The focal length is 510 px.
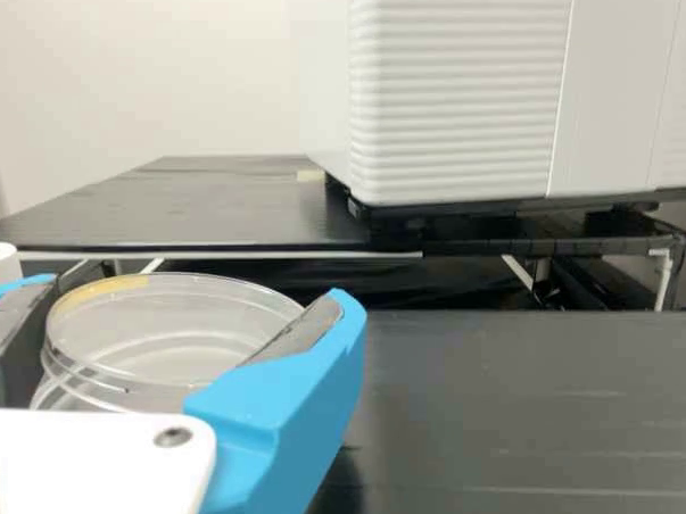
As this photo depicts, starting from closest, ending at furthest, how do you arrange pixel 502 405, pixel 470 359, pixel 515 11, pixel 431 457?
pixel 431 457 < pixel 502 405 < pixel 470 359 < pixel 515 11

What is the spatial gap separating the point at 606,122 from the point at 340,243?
201 millimetres

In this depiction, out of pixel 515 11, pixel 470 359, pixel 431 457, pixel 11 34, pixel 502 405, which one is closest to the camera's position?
pixel 431 457

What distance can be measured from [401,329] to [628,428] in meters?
0.105

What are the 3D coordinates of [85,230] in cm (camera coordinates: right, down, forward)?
(-22.7, -2.4, 45.0)

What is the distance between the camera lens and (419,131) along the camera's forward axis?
31.6 cm

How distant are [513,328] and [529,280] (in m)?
0.463

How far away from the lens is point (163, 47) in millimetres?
893

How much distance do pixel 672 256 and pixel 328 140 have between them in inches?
11.06

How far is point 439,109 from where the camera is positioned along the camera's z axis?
312mm

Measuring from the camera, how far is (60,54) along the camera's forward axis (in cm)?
89.9

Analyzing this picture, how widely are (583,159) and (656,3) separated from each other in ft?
0.315

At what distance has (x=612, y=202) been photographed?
0.368 m

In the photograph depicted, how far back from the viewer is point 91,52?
0.898 meters

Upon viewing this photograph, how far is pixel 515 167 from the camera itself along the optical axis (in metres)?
0.332

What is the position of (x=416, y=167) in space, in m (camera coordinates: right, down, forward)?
(0.047, -0.056, 0.324)

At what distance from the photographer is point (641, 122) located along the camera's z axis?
0.330 meters

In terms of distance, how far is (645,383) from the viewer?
205 millimetres

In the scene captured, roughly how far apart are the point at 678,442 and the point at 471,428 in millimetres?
67

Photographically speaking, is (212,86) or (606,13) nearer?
(606,13)

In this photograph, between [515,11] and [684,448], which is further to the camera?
[515,11]

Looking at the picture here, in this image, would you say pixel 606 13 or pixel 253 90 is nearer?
pixel 606 13

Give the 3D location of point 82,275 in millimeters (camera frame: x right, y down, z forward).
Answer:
(-309, 22, 606)
